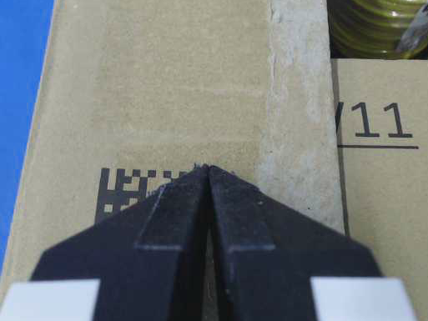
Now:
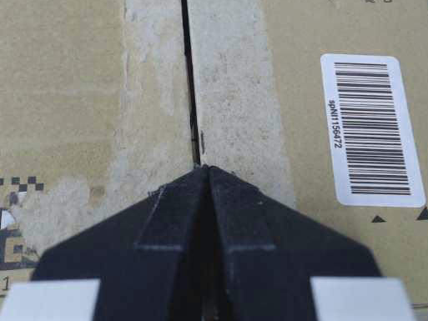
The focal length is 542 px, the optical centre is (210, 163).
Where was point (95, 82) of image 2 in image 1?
[242, 83]
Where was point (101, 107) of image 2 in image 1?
[248, 108]
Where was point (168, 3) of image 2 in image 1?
[314, 8]
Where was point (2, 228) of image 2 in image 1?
hidden
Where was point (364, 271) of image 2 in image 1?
on the gripper
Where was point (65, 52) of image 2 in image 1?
[213, 50]
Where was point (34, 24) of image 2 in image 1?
[183, 19]
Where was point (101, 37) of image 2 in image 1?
[248, 38]
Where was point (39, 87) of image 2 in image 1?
[188, 83]
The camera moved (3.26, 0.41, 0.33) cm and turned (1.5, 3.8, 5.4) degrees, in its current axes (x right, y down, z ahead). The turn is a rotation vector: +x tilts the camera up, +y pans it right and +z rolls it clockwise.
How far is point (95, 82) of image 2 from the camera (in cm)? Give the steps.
Match in image 1: (242, 83)
Lens distortion: small
Without the rotation = (242, 83) rotated by (-1.5, -3.8, -5.4) degrees = (199, 97)
Parallax in x = 199 - 95 = 104 px
Pixels from centre = 199 - 210 = -11 px
Depth = (focal length * move right - pixels from centre * move ahead) / parallax = (542 * 3.26 - (-11) * 0.33) / 104 = (1766.92 - (-3.63)) / 104 = 1770.55 / 104 = 17.0 cm
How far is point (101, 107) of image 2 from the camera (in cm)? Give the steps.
Match in image 1: (248, 108)
Lens distortion: small
Without the rotation = (248, 108) rotated by (-1.5, -3.8, -5.4) degrees = (207, 121)
Parallax in x = 207 - 101 = 106 px
Pixels from centre = 207 - 210 = -3 px
Depth = (focal length * move right - pixels from centre * move ahead) / parallax = (542 * 3.26 - (-3) * 0.33) / 106 = (1766.92 - (-0.99)) / 106 = 1767.91 / 106 = 16.7 cm
